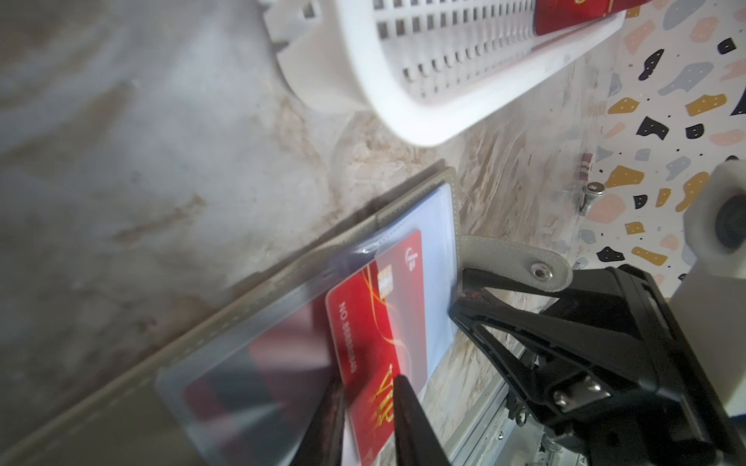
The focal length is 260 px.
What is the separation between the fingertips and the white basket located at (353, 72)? 9.3 cm
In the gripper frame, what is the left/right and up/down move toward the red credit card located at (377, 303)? right: 0.3 cm / up: 2.3 cm
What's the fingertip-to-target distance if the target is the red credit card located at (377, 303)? 2.9 cm
